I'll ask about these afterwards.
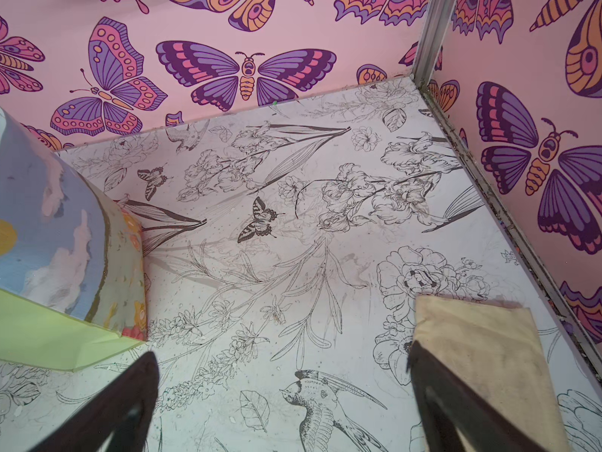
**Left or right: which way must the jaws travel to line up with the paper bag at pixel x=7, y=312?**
left

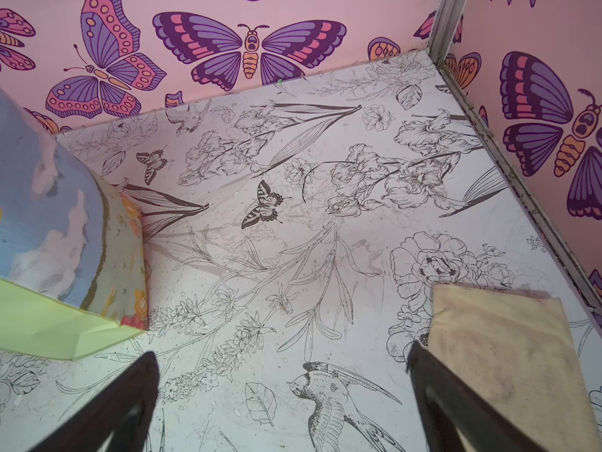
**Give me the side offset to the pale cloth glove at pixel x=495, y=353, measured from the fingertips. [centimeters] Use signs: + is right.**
22.6

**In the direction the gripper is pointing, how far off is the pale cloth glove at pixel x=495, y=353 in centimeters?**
12.4

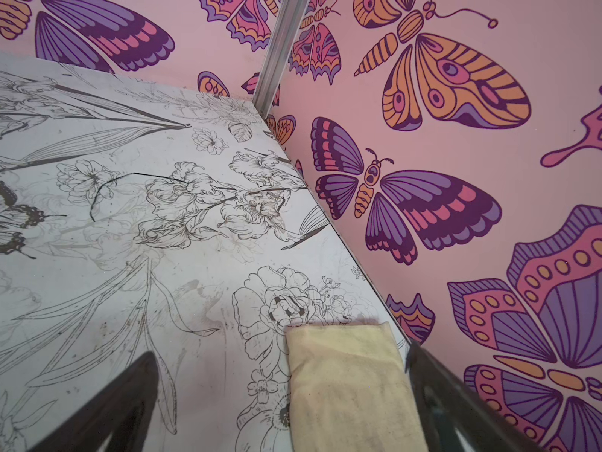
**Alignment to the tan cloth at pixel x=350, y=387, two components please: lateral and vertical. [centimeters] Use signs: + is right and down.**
6.0, 14.1

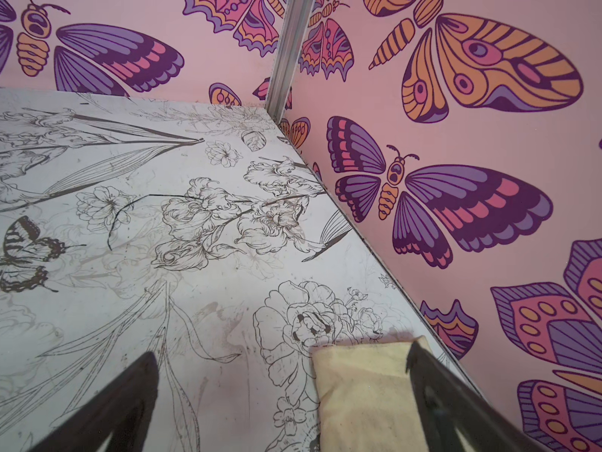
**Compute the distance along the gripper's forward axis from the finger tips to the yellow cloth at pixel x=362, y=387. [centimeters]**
7.2

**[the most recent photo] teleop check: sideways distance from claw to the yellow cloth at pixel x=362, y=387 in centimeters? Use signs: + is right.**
6.6

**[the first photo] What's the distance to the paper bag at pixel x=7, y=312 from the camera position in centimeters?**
23.0

